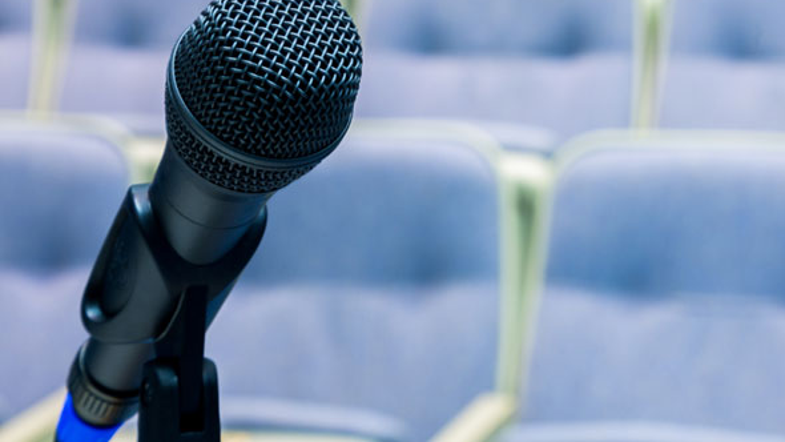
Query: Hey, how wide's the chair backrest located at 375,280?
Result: approximately 0.44 meters
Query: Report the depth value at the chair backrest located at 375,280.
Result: approximately 2.34 meters
